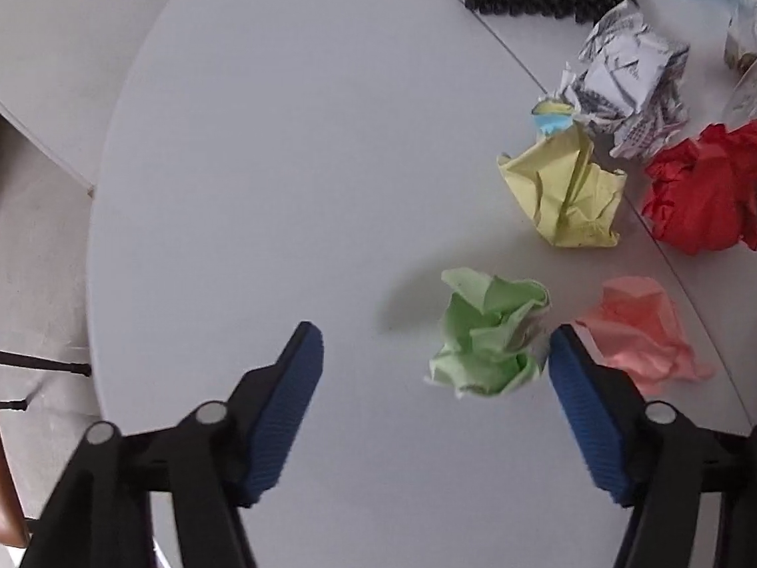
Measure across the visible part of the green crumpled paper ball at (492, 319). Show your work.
Real size: about 3.6 cm
Opposite edges: (481, 396), (499, 277)
Size in pixels = sqrt((499 - 481)^2 + (396 - 277)^2) = 120 px
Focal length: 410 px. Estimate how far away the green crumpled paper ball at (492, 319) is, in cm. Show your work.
Distance = focal length * real size / size in pixels = 410 * 3.6 / 120 = 12.3 cm
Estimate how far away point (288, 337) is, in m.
0.14
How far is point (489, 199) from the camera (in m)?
0.16
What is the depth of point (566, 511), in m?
0.12
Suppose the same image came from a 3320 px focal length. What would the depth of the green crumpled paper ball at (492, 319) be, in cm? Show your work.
Distance = focal length * real size / size in pixels = 3320 * 3.6 / 120 = 99.6 cm
